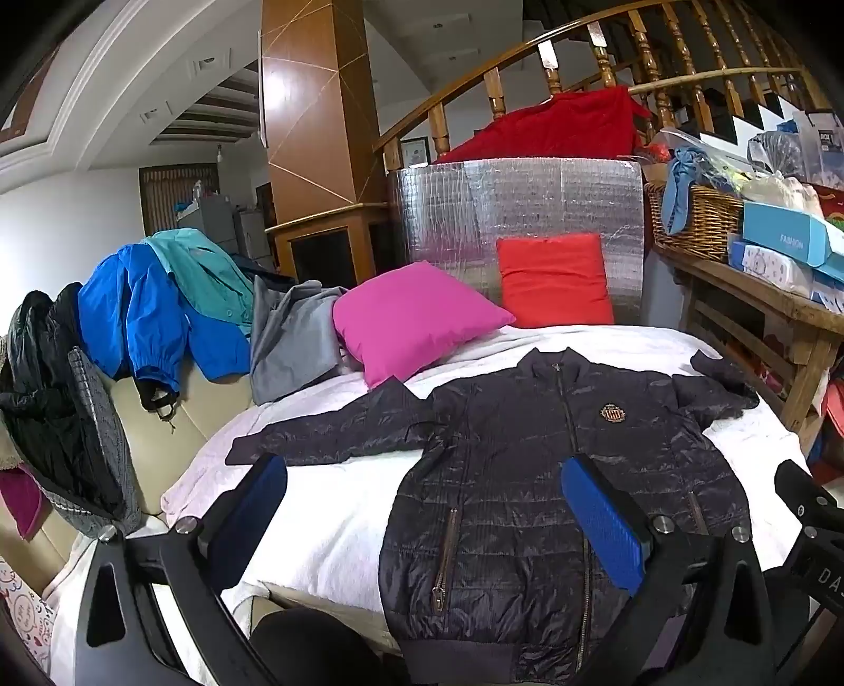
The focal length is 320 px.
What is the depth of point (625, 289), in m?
1.09
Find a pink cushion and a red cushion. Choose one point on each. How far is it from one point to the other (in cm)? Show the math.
Pink cushion: at (405, 317), depth ~ 80.2 cm
Red cushion: at (552, 279), depth ~ 105.4 cm
Difference in the image plane ~ 53.5 cm
Depth difference = 105.4 - 80.2 = 25.2 cm
Straight-line distance = sqrt(difference in the image plane**2 + depth difference**2) = sqrt(53.5**2 + 25.2**2) = 59.1 cm
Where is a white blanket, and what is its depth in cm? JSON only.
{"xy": [320, 546], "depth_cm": 37.6}
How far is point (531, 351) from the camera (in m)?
0.77
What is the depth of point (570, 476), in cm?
10.0
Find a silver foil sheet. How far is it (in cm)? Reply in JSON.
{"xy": [452, 210], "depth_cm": 119.2}
